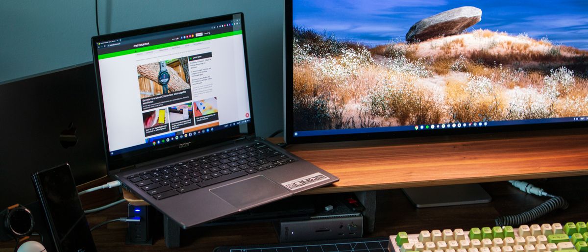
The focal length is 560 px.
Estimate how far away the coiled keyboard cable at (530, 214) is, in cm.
130.2
